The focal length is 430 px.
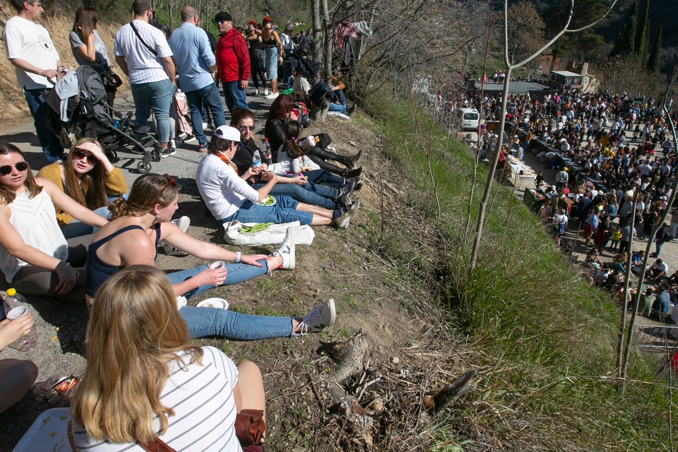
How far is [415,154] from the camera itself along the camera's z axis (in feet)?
28.0

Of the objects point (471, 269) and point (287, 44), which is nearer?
point (471, 269)

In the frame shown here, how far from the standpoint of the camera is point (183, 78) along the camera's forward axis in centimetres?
545

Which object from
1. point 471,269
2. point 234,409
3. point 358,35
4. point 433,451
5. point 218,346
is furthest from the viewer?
point 358,35

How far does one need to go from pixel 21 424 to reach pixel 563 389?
3425mm

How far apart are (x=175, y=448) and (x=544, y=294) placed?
3.38 meters

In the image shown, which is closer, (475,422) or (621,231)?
(475,422)

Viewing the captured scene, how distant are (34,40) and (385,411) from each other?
16.0 ft

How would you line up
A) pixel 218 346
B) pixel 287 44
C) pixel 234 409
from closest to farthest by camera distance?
pixel 234 409, pixel 218 346, pixel 287 44

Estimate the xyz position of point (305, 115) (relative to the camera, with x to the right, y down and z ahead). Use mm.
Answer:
(-530, -1758, 6795)

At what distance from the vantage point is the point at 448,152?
32.7 feet

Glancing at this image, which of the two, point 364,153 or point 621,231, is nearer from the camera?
point 364,153

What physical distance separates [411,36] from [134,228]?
9.15 metres

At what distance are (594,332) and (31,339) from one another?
16.2 ft

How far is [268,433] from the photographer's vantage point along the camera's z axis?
2472 millimetres

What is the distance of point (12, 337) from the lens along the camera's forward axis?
2.23 meters

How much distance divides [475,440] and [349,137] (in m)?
6.03

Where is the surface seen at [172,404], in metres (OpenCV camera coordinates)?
(-0.58, 0.62, 1.55)

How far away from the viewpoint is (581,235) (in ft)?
50.6

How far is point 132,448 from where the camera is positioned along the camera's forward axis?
1.52 meters

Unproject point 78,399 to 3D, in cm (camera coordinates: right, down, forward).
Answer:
(-88, 58, 150)

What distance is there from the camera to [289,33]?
17198 millimetres

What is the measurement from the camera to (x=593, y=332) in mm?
4500
